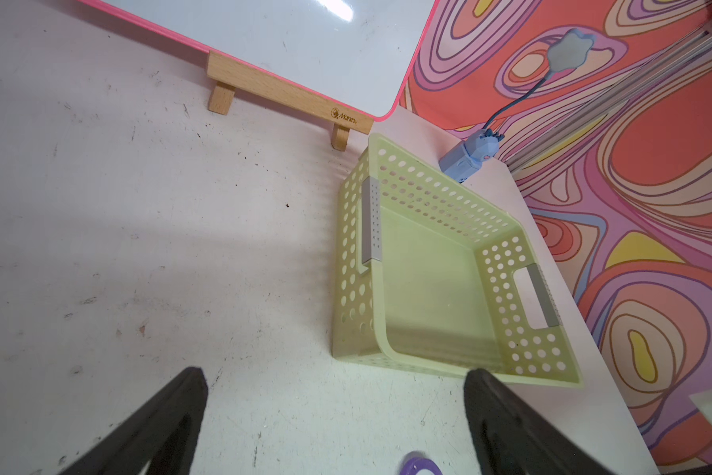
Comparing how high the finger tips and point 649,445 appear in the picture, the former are higher.
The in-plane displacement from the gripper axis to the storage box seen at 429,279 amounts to 12.3 cm right and 12.3 cm down.
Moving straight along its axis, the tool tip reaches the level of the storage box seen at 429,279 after 22.7 cm.
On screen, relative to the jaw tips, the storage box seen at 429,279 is higher.
